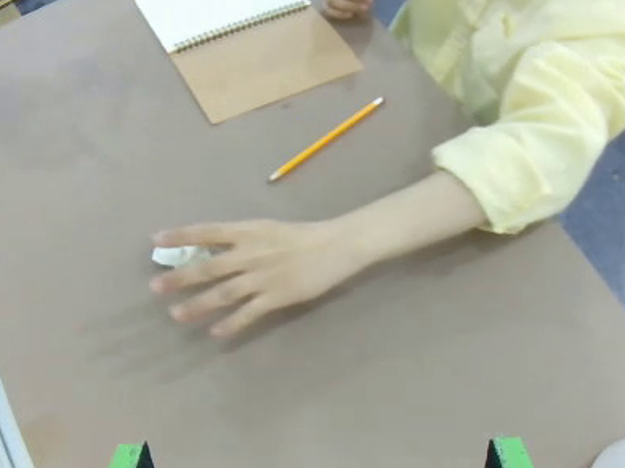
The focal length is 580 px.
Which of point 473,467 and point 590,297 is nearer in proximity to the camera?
point 473,467

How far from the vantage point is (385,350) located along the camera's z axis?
21.02 inches

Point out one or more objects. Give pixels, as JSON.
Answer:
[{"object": "paper", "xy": [167, 257]}]

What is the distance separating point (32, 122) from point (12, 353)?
0.294 m

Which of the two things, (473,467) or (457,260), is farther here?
(457,260)

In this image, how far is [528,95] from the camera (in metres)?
0.549

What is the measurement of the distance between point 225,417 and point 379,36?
0.523 m

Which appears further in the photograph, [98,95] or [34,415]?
[98,95]

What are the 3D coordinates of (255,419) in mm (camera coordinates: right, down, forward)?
(-51, 163, 496)

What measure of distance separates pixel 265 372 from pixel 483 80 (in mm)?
440

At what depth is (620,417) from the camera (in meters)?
0.508

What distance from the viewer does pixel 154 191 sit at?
608 mm

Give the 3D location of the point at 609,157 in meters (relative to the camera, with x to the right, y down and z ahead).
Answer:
(1.053, -0.290, 1.886)

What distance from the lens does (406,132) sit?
2.184 ft

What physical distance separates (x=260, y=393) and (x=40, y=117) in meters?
0.433

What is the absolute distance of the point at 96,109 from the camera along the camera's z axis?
664mm

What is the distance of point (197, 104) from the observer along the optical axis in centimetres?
67.1

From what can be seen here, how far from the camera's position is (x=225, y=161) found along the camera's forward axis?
2.073 feet
